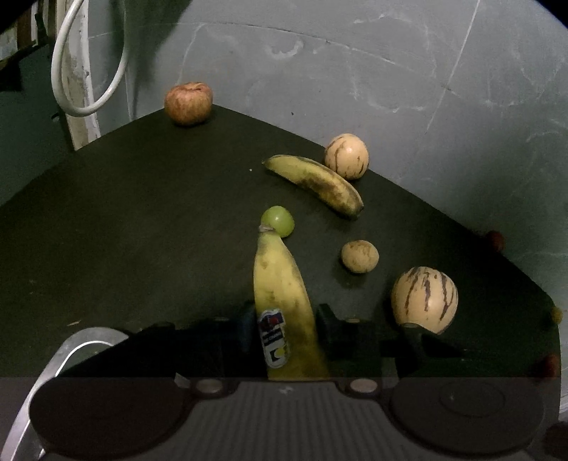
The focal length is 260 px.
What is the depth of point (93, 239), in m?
0.181
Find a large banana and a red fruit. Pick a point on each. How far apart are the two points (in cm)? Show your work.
Large banana: pixel (310, 175), depth ≈ 24.6 cm
Red fruit: pixel (496, 239), depth ≈ 25.5 cm
Offset across the image ≈ 24.6 cm
Depth offset = 25.5 − 24.6 = 0.9 cm
Distance = √(offset across the image² + depth offset²) = √(24.6² + 0.9²) = 24.6 cm
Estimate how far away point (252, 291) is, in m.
0.185
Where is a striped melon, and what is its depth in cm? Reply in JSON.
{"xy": [425, 295], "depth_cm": 15.2}
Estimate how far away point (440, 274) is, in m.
0.160
